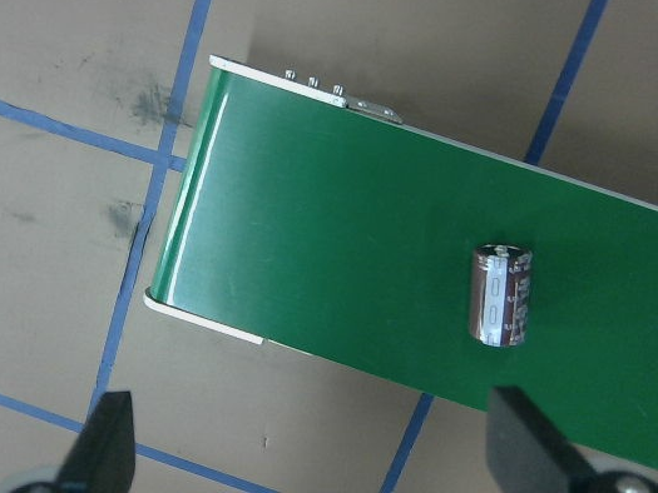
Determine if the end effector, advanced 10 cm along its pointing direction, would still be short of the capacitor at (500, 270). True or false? true
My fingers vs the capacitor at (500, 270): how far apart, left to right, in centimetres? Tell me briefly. For the capacitor at (500, 270): 12.1 cm to the right.
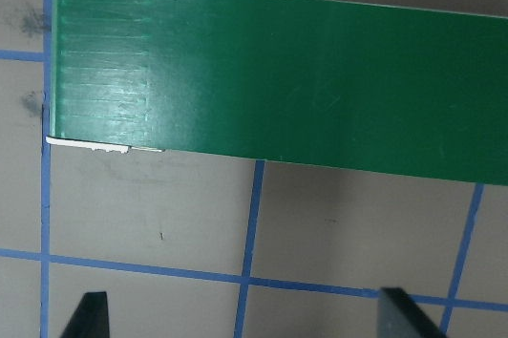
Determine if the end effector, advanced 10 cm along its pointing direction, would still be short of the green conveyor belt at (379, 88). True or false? true
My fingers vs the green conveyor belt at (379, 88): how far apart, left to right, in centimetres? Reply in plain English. For the green conveyor belt at (379, 88): 14.4 cm to the right.
